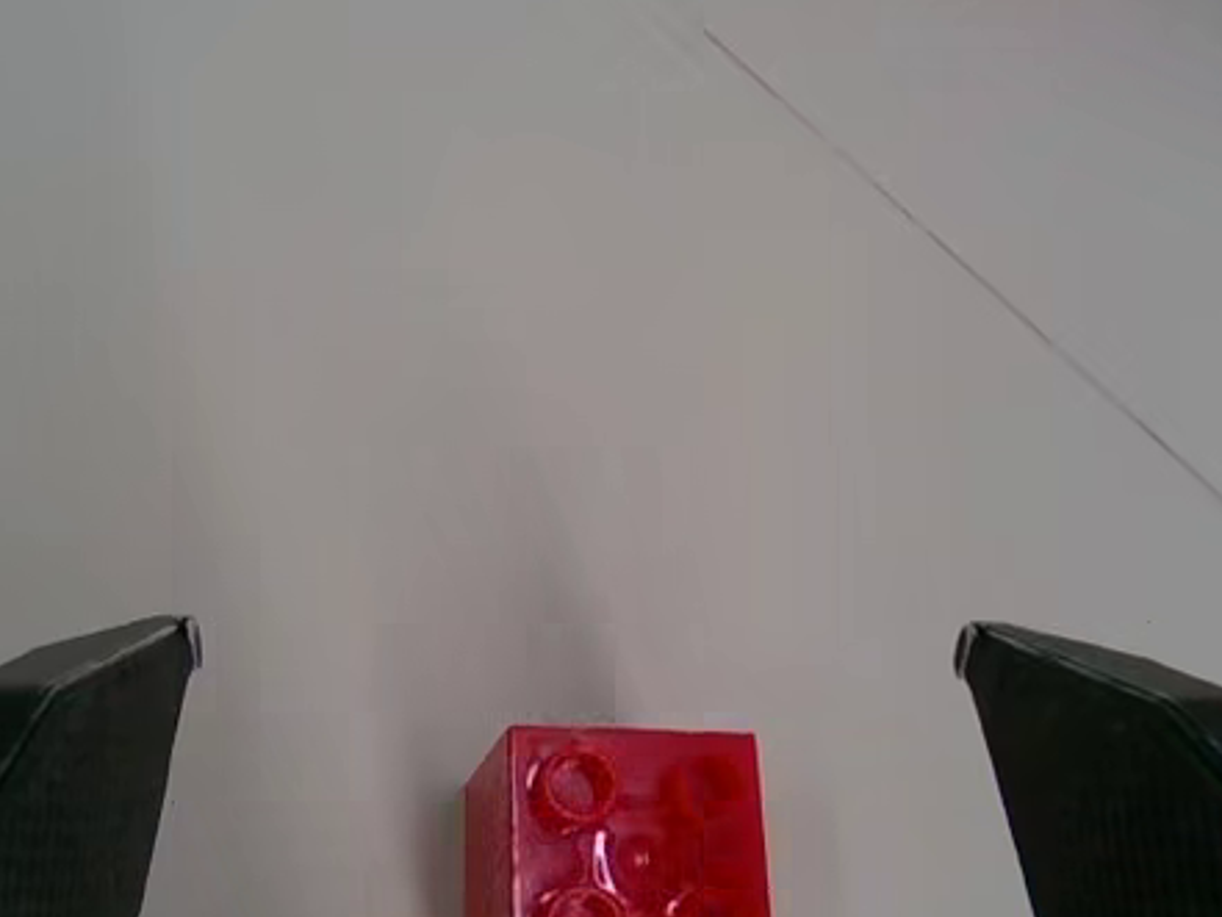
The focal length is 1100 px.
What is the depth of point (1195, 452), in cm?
22.1
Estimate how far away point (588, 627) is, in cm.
16.4
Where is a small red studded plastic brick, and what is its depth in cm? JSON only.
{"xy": [616, 840], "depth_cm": 12.1}
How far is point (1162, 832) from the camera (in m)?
0.071
